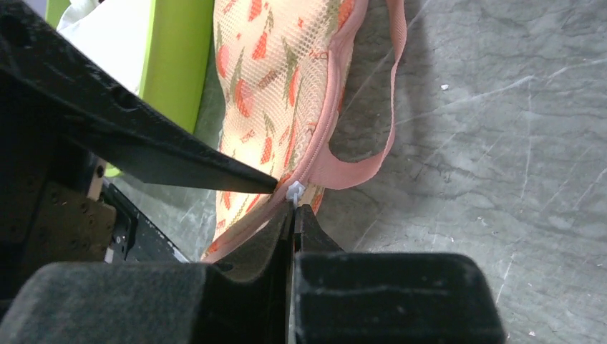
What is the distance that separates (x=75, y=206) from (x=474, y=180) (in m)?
0.208

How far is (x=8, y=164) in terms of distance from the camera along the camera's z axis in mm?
94

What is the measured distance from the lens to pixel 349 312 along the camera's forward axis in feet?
0.097

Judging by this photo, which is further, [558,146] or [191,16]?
[191,16]

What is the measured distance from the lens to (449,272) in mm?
32

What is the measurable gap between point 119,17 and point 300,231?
39.1cm

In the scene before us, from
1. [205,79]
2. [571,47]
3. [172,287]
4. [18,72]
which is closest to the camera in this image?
[172,287]

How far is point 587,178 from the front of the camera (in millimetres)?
159

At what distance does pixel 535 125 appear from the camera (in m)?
0.172

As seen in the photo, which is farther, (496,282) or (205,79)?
(205,79)

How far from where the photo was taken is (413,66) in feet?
0.703

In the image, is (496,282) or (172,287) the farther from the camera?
(496,282)

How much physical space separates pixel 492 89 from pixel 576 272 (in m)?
0.109

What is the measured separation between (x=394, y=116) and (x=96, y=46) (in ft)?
1.184

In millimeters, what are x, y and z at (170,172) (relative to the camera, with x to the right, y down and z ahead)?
(-61, 1, 137)

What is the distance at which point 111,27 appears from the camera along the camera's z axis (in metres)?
0.359

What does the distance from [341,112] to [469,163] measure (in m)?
0.101

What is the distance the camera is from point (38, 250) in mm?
108

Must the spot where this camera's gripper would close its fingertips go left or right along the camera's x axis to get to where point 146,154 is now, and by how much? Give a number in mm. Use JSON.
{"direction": "left", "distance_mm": 57}

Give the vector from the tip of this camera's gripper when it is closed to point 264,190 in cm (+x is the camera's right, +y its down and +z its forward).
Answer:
(-1.6, -0.9, 0.4)

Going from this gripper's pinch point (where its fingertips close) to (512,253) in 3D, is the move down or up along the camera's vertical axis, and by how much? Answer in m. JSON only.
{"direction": "down", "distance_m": 0.029}

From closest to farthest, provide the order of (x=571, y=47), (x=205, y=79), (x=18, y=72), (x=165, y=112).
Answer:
(x=18, y=72)
(x=571, y=47)
(x=165, y=112)
(x=205, y=79)

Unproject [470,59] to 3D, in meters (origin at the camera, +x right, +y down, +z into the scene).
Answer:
(0.101, -0.069, 0.192)

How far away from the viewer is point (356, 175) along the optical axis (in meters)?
0.186

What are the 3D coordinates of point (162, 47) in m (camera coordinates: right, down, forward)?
(-0.138, -0.115, 0.289)

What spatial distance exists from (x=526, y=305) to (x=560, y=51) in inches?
5.55

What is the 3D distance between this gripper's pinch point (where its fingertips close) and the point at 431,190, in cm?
10.4
